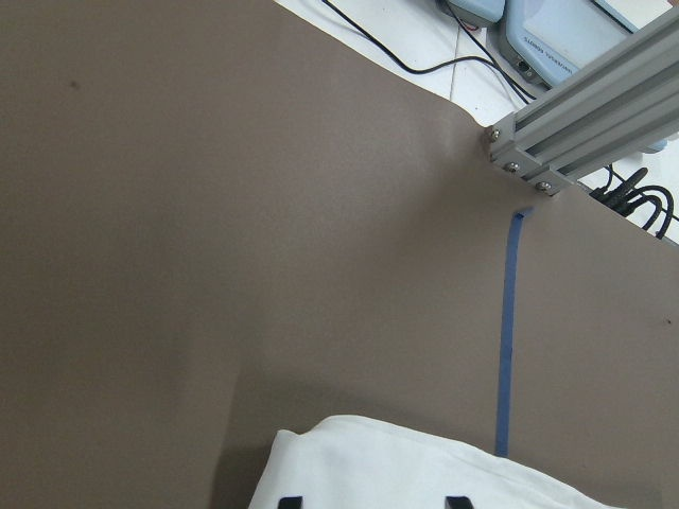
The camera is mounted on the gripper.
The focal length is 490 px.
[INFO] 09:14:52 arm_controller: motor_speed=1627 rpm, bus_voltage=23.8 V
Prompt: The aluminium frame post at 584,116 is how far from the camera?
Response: 30.3 centimeters

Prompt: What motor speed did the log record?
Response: The log recorded a motor speed of 1627 rpm.

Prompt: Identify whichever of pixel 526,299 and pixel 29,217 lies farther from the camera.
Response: pixel 526,299

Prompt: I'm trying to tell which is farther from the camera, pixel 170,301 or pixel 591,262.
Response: pixel 591,262

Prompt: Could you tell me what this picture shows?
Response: It looks down on a brown tabletop with a white cloth at the bottom, a strip of blue tape, a silver metal post, and some black cables and pale equipment at the top right.

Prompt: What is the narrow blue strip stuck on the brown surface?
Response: A piece of tape

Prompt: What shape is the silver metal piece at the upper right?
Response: It is a long, straight bar with grooves running along its length.

